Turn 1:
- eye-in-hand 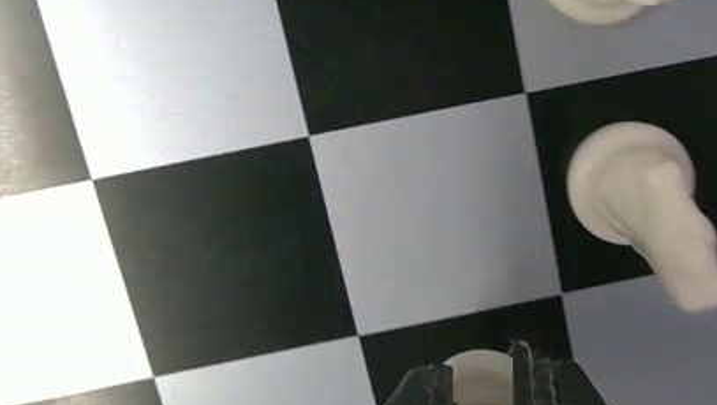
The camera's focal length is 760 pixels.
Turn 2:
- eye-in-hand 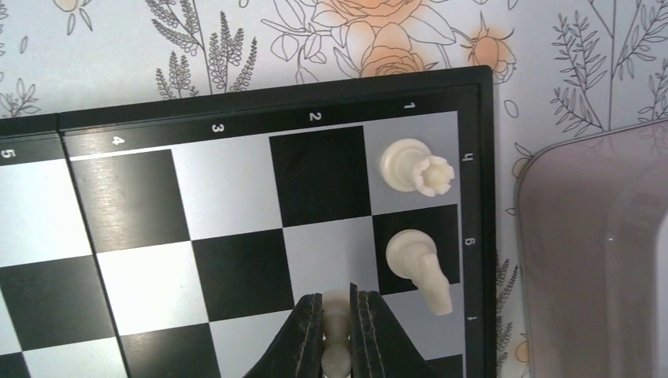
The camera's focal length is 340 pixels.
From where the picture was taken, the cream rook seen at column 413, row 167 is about 0.093 m away.
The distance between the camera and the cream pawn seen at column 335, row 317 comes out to 0.090 m.
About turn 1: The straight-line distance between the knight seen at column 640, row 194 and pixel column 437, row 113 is 0.033 m.
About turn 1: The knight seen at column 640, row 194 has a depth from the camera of 0.087 m.
